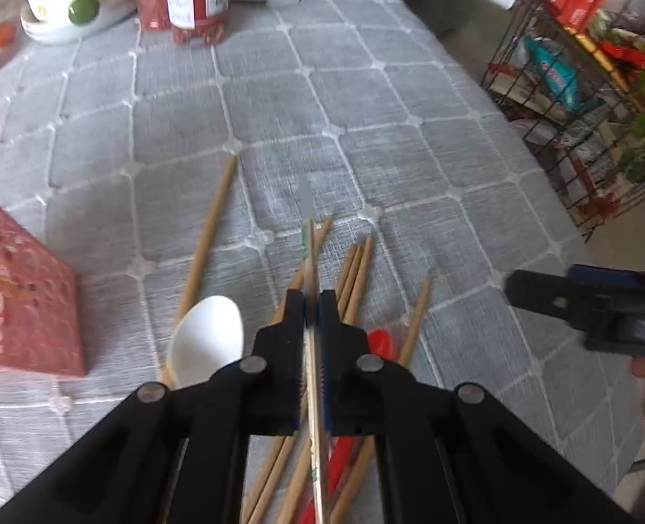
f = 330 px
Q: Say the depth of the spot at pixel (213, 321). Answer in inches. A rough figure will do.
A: 6 inches
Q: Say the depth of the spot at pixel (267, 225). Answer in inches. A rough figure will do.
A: 8 inches
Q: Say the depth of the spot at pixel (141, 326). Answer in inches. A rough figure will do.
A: 6 inches
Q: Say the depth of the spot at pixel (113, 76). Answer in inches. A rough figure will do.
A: 8 inches
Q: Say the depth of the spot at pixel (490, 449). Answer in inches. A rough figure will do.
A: 2 inches
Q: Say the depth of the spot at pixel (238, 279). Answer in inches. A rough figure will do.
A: 7 inches
